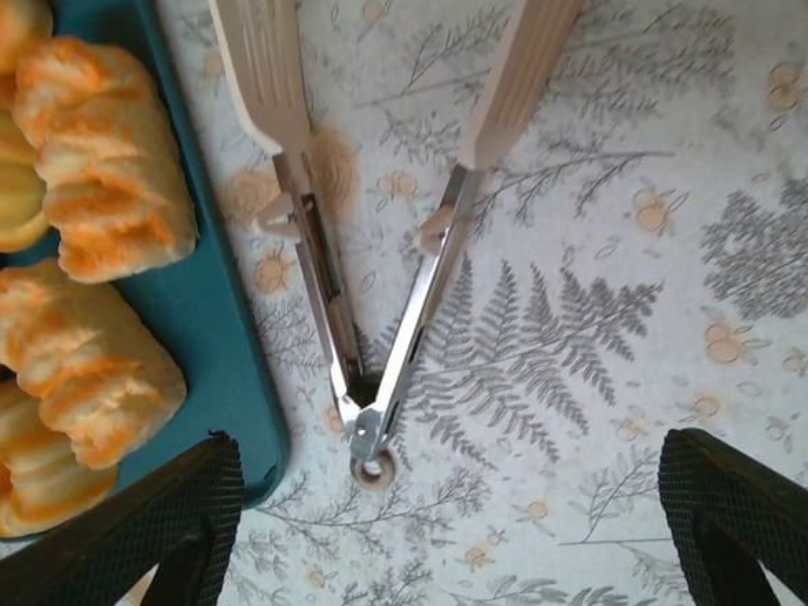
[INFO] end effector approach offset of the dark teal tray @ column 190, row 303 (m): 0.17
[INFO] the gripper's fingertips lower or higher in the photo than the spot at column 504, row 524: higher
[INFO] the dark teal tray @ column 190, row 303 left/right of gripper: left
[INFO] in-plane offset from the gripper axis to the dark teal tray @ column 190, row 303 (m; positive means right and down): [-0.14, 0.07]
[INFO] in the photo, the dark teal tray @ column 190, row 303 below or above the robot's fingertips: above
